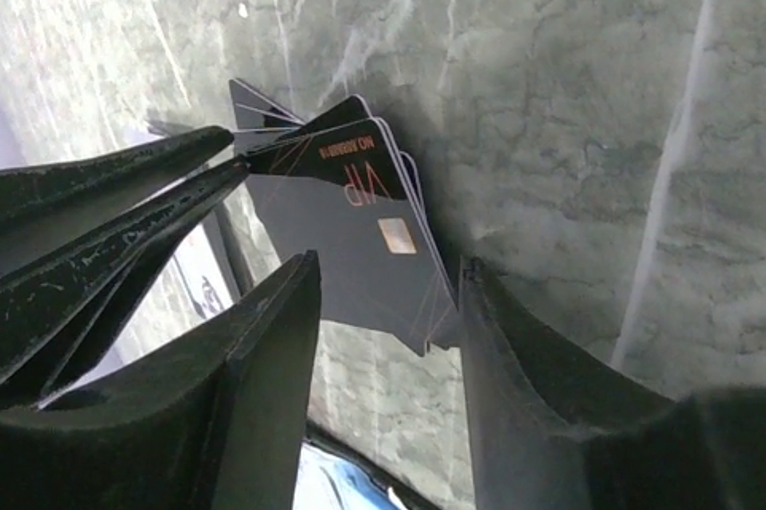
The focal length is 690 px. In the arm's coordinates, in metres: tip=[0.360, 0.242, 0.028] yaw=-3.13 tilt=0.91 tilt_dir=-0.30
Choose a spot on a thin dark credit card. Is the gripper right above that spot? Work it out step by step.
Thin dark credit card: pixel (336, 207)
Going straight down, the gripper lands at: (424, 247)
Offset right in the picture: about -0.032 m
Offset up in the picture: about -0.007 m (measured in the arm's xy plane; from this camera angle, the point appears above the landing spot)
Picture right, in the arm's axes = (cos(yaw), sin(yaw)) = (cos(-3.13), sin(-3.13)) = (-1.000, -0.012)
Picture up, in the arm's axes = (-sin(yaw), cos(yaw)) = (0.012, -1.000)
Move = offset right * picture right + offset up * picture up = -0.032 * (-1.000, -0.012) + (-0.007) * (0.012, -1.000) = (0.032, 0.007) m
Target = tip + move = (0.360, 0.242) + (0.032, 0.007) = (0.392, 0.249) m
Length of the move = sqrt(0.032^2 + 0.007^2) = 0.033 m
Lined up (within 0.02 m)? 0.033 >= 0.02, so no
